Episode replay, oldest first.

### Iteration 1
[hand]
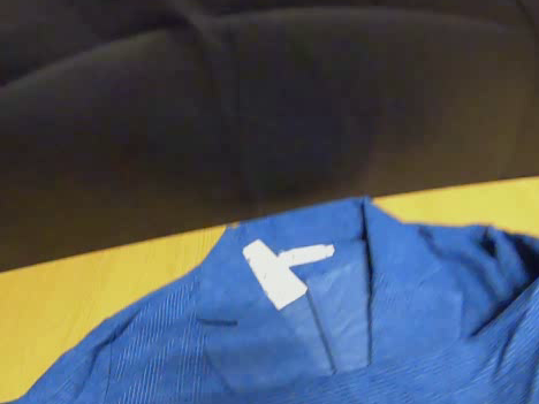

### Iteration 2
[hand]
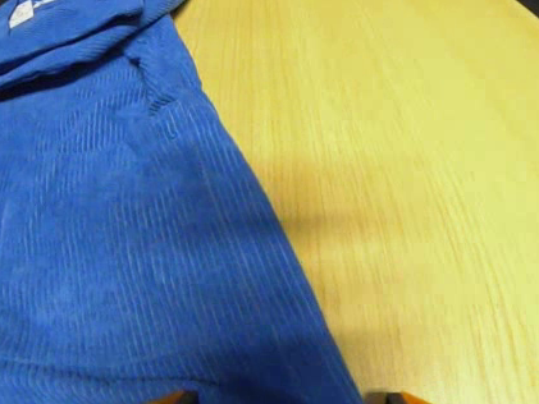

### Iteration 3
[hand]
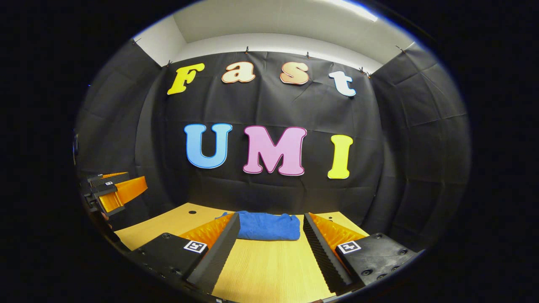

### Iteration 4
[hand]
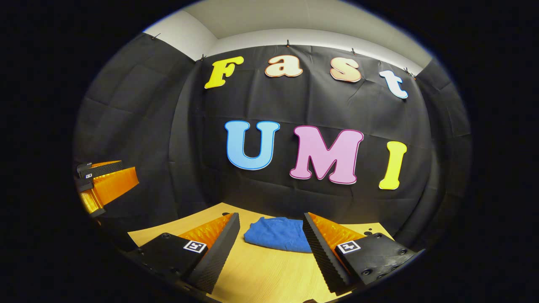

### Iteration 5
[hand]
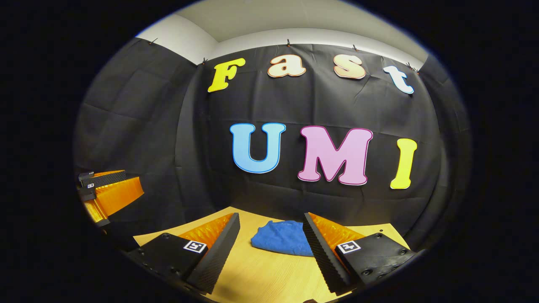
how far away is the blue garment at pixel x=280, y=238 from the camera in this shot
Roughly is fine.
Around 51 centimeters.
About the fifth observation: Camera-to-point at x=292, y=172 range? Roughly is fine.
The camera is 66 centimeters from the point at x=292, y=172.
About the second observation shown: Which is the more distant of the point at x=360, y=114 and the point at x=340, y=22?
The more distant is the point at x=340, y=22.
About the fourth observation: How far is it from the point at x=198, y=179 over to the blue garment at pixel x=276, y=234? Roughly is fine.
Close to 65 centimeters.
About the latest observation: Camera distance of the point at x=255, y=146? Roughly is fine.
It's about 71 centimeters away.
